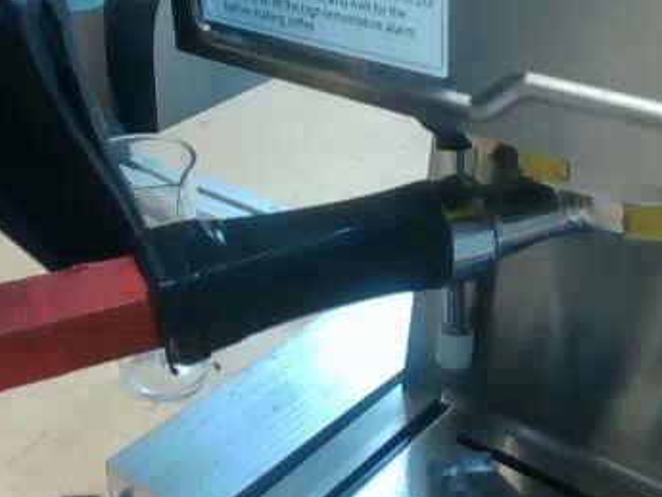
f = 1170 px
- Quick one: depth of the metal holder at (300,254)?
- 26.9 cm
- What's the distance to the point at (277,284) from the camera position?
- 26.6 cm
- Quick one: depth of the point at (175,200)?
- 48.1 cm
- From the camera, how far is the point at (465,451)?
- 41.1 cm
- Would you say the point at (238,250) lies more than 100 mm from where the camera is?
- Yes
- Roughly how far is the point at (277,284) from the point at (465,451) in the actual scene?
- 16.9 cm
